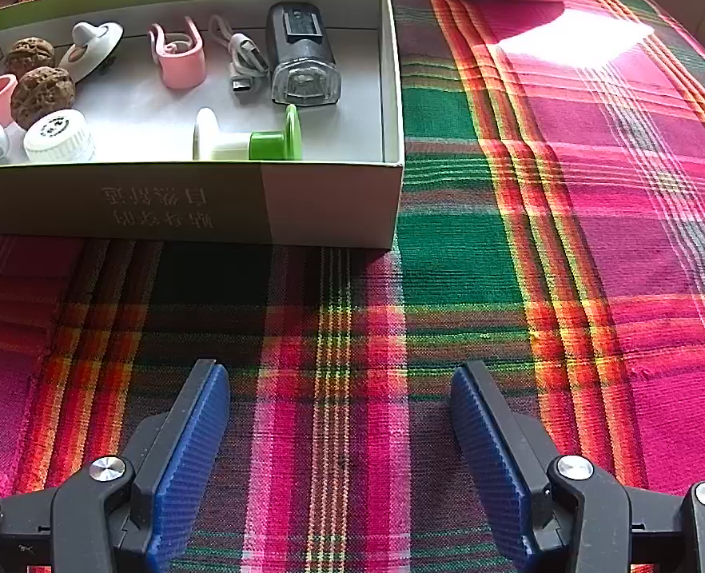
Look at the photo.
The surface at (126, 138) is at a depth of 18.0 cm.
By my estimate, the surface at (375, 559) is 10.3 cm from the camera.
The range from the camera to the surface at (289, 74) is 17.6 cm.
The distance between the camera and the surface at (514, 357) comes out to 13.3 cm.
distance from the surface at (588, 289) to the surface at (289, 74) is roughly 13.3 cm
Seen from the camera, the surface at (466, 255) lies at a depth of 15.3 cm.
